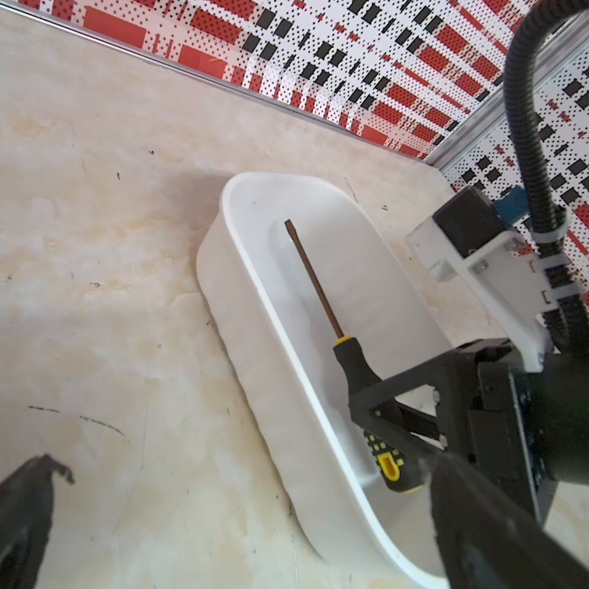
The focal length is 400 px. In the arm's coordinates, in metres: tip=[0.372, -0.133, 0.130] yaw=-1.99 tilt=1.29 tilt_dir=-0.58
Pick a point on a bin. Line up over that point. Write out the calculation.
Bin: pixel (257, 351)
Going straight down, the gripper lands at: (106, 567)
Error right in the picture ≈ 0.056 m
Error up in the picture ≈ 0.092 m
Picture right, in the arm's axes = (cos(yaw), sin(yaw)) = (cos(-1.99), sin(-1.99)) = (-0.407, -0.913)
Picture up, in the arm's axes = (-sin(yaw), cos(yaw)) = (0.913, -0.407)
Move = error right × picture right + error up × picture up = 0.056 × (-0.407, -0.913) + 0.092 × (0.913, -0.407) = (0.061, -0.089) m
Goal = tip + move = (0.372, -0.133) + (0.061, -0.089) = (0.433, -0.222) m
Distance to move = √(0.061² + (-0.089)²) = 0.108 m
Lined up to begin with (within 0.02 m)? 0.108 ≥ 0.02, so no
